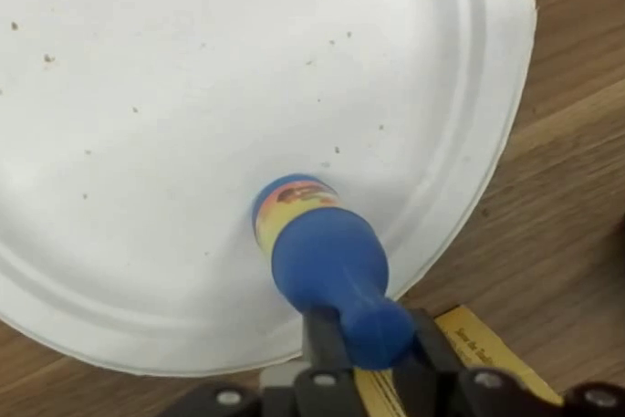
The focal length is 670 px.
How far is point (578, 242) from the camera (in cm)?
27.5
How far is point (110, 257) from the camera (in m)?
0.248
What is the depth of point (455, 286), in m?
0.275
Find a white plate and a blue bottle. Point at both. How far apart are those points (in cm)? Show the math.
White plate: pixel (96, 76), depth ≈ 22.7 cm
Blue bottle: pixel (319, 244), depth ≈ 18.4 cm
Offset across the image ≈ 9.2 cm
Depth offset = 22.7 - 18.4 = 4.3 cm
Total distance = sqrt(offset across the image^2 + depth offset^2) = sqrt(9.2^2 + 4.3^2) = 10.2 cm
